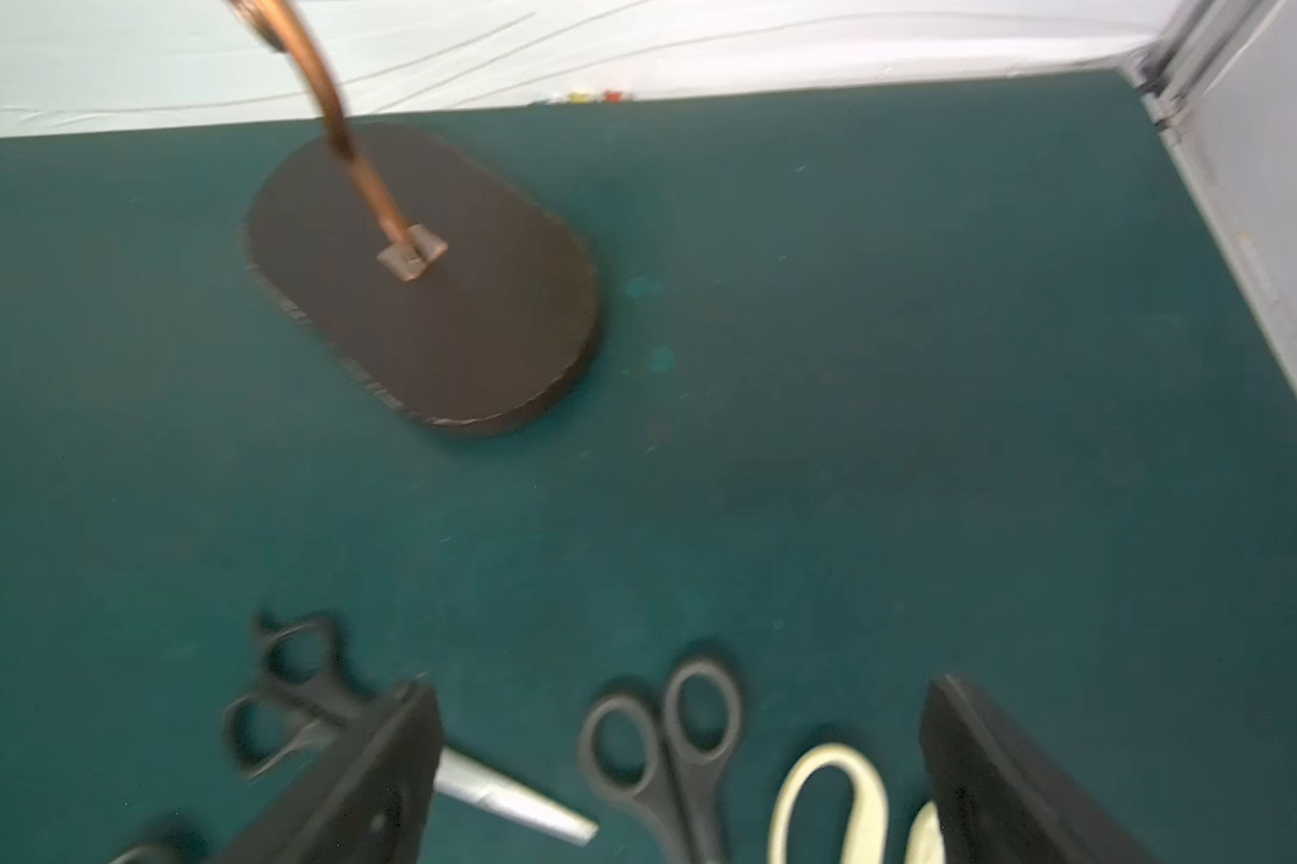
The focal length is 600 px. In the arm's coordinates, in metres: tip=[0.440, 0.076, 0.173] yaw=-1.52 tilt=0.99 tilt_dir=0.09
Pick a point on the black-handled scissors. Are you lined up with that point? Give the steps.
Black-handled scissors: pixel (667, 799)
Where the gripper would land if lowered vertically: (671, 747)
Gap right in the image: about -0.001 m
Gap up in the image: about -0.015 m
Image right, in the arm's axes = (cos(yaw), sin(yaw)) = (cos(-1.52), sin(-1.52)) = (0.051, -0.999)
Image up, in the arm's axes = (-sin(yaw), cos(yaw)) = (0.999, 0.051)
Move = gap right * image right + gap up * image up = -0.001 * (0.051, -0.999) + (-0.015) * (0.999, 0.051) = (-0.015, 0.000) m
Goal = tip + move = (0.440, 0.076) + (-0.015, 0.000) = (0.425, 0.076) m
Distance to move = sqrt((-0.015)^2 + 0.000^2) = 0.015 m
Lined up (within 0.02 m)? 0.015 < 0.02, so yes
